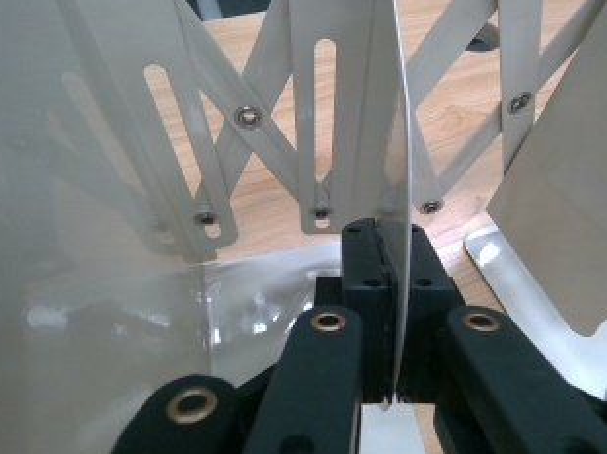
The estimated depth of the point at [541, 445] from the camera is 4.5 cm.
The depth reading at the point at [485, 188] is 24.9 cm.
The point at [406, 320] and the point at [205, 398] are 3.8 cm apart.
